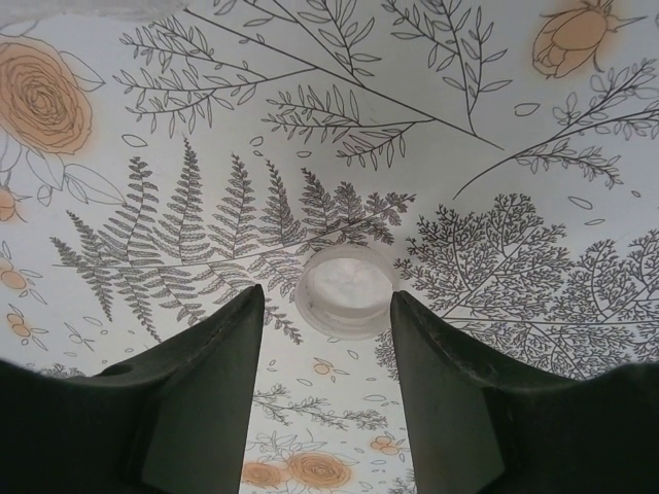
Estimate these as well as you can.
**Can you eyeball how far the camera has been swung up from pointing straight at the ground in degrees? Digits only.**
33

